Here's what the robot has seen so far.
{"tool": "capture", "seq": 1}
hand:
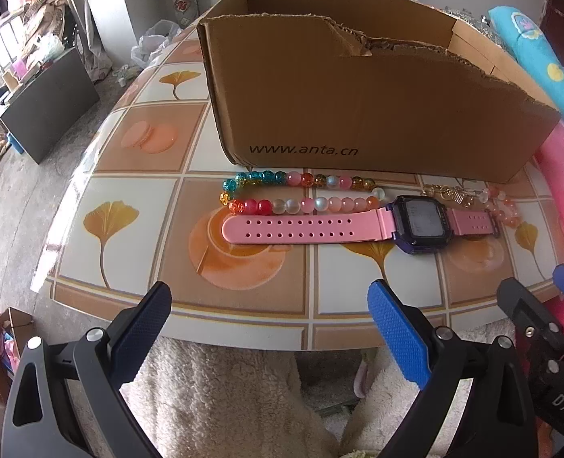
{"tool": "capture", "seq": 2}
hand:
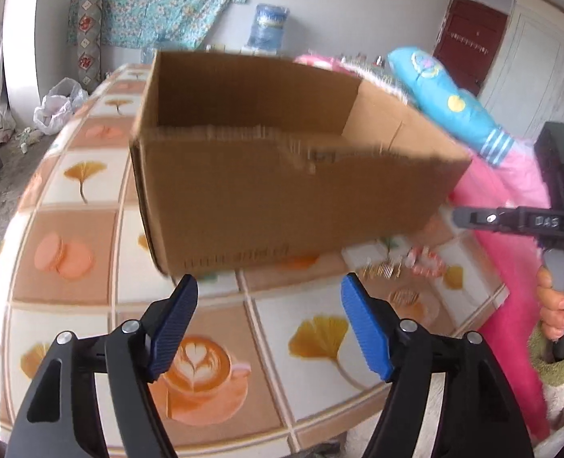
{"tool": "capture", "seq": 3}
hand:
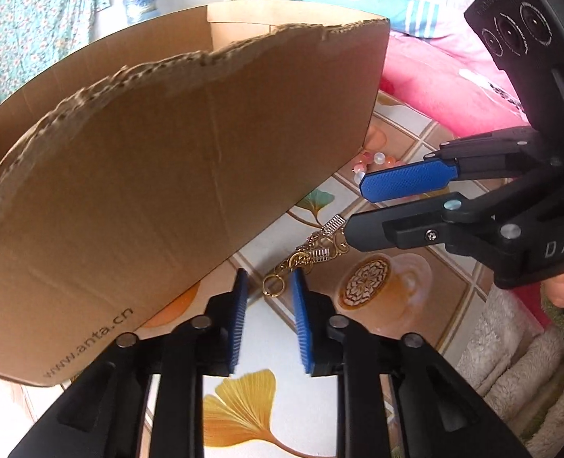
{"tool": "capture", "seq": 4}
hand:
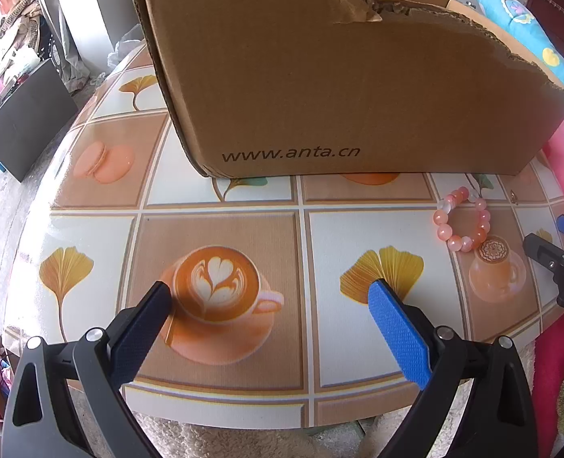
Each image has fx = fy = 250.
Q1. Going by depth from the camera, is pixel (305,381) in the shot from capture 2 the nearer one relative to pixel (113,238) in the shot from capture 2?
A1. yes

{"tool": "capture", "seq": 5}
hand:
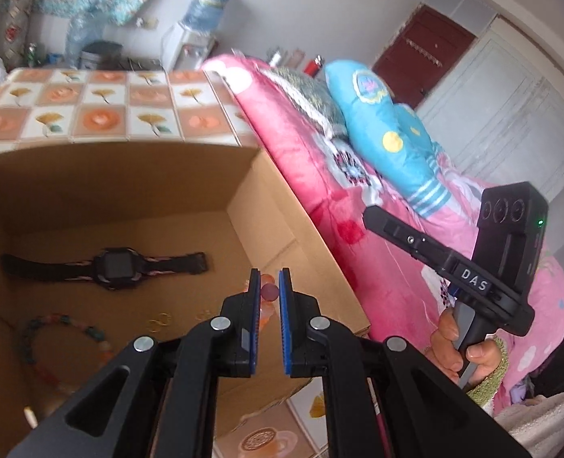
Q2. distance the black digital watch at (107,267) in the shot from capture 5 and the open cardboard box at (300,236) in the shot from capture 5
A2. 195 millimetres

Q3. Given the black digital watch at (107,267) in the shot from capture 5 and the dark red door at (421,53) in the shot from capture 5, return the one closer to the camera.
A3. the black digital watch

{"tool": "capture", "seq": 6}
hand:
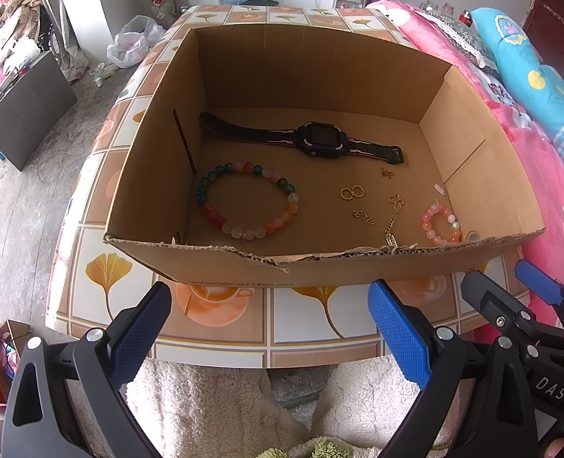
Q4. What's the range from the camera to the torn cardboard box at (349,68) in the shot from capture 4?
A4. 84 millimetres

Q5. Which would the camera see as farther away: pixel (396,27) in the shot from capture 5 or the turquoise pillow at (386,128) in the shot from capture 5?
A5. pixel (396,27) in the shot from capture 5

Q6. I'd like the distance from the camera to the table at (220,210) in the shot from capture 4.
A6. 137 millimetres

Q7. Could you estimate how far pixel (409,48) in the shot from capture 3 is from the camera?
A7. 353 millimetres

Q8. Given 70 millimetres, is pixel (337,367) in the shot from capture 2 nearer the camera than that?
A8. no

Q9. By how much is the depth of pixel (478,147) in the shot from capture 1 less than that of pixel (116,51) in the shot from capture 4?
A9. 760 millimetres

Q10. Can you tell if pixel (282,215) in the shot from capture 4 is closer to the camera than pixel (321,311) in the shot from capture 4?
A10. no

